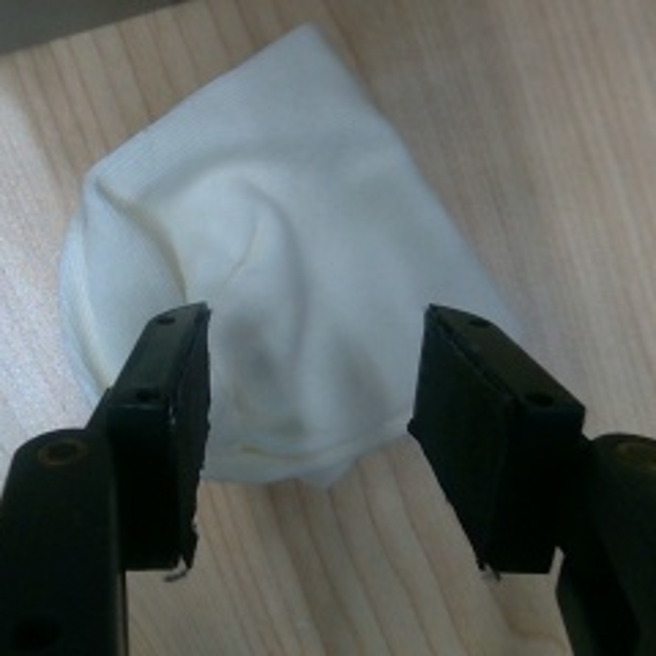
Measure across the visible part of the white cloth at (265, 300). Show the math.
True span ≈ 7.1 cm
Opposite edges: (151, 130), (365, 450)
Span in the image = sqrt((365 - 151)^2 + (450 - 130)^2) = 385 px
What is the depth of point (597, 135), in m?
0.15
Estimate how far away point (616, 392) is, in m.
0.16
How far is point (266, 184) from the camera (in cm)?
12.5
